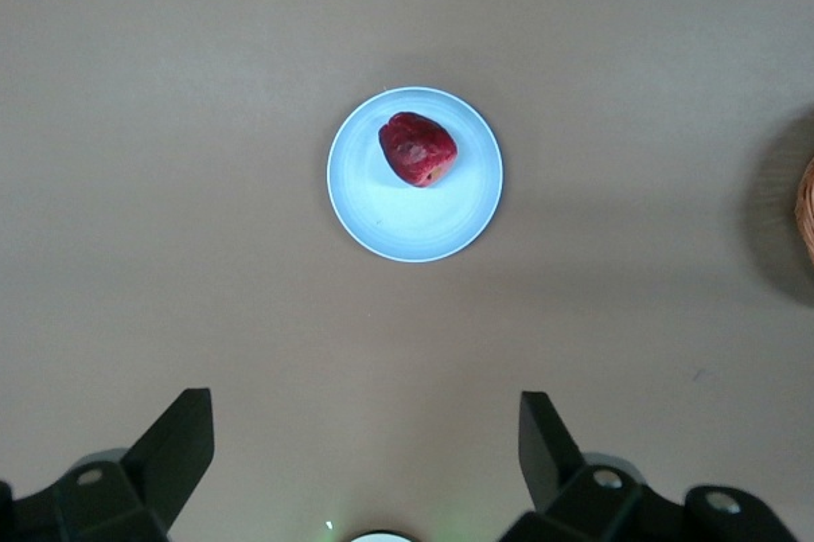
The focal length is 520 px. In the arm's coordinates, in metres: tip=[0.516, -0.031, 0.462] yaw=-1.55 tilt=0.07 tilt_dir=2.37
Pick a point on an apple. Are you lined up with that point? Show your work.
Apple: pixel (419, 148)
Spot straight below the gripper: (410, 223)
Error right in the picture ~ 0.013 m
Error up in the picture ~ 0.088 m
Picture right, in the arm's axes = (cos(yaw), sin(yaw)) = (cos(-1.55), sin(-1.55)) = (0.021, -1.000)
Picture up, in the arm's axes = (-sin(yaw), cos(yaw)) = (1.000, 0.021)
Move = error right * picture right + error up * picture up = 0.013 * (0.021, -1.000) + 0.088 * (1.000, 0.021) = (0.088, -0.011) m
Goal = tip + move = (0.516, -0.031) + (0.088, -0.011) = (0.604, -0.042) m
Length of the move = sqrt(0.088**2 + (-0.011)**2) = 0.089 m
Lined up (within 0.02 m)? 0.089 >= 0.02, so no
